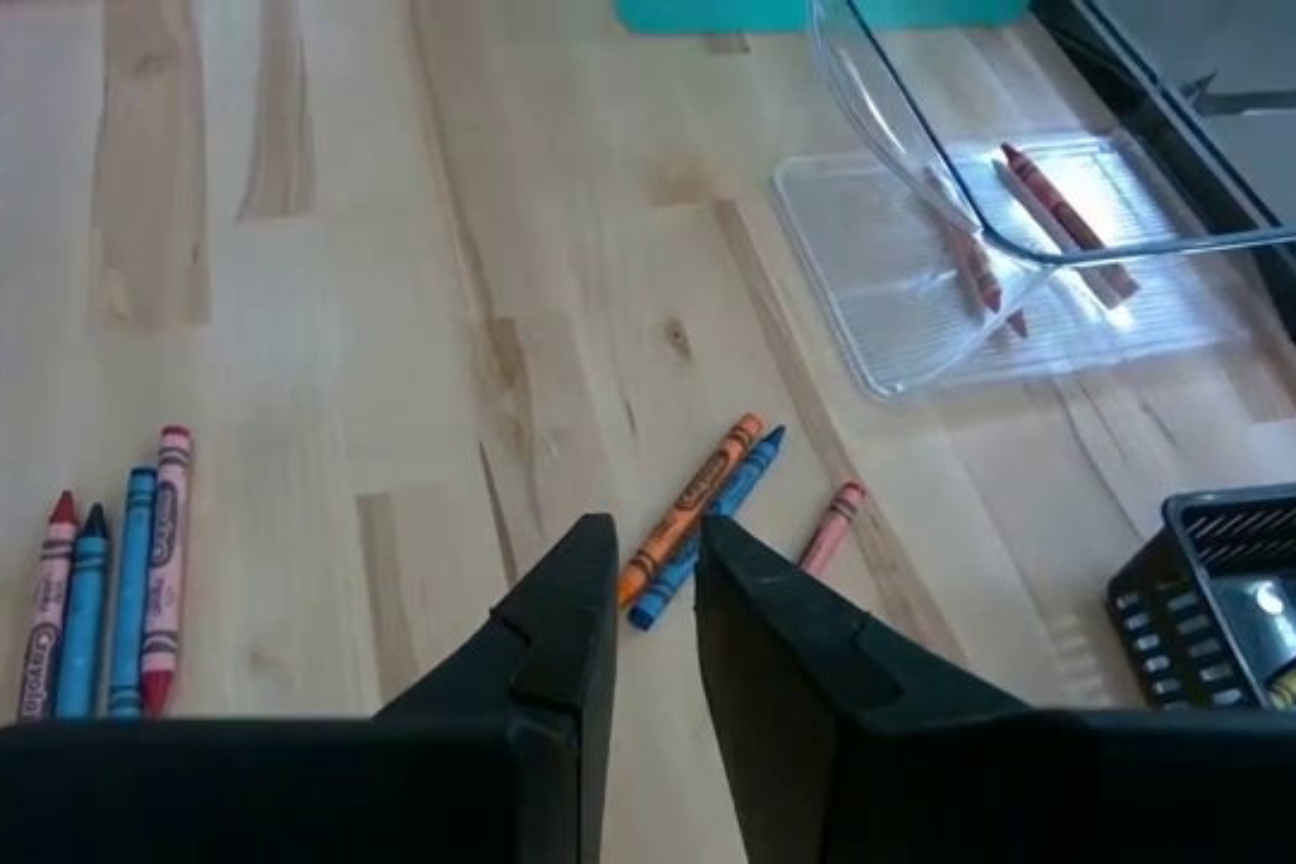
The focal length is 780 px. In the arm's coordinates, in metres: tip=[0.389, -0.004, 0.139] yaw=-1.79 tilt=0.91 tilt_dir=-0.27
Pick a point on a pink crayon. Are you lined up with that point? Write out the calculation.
Pink crayon: at (834, 522)
Going straight down, the gripper lands at: (595, 739)
Error right in the image ≈ 0.082 m
Error up in the image ≈ 0.072 m
Image right, in the arm's axes = (cos(yaw), sin(yaw)) = (cos(-1.79), sin(-1.79)) = (-0.217, -0.976)
Image up, in the arm's axes = (-sin(yaw), cos(yaw)) = (0.976, -0.217)
Move = error right * image right + error up * image up = 0.082 * (-0.217, -0.976) + 0.072 * (0.976, -0.217) = (0.052, -0.096) m
Target = tip + move = (0.389, -0.004) + (0.052, -0.096) = (0.441, -0.100) m
Distance to move = sqrt(0.052^2 + (-0.096)^2) = 0.109 m
Lined up (within 0.02 m)? 0.109 >= 0.02, so no
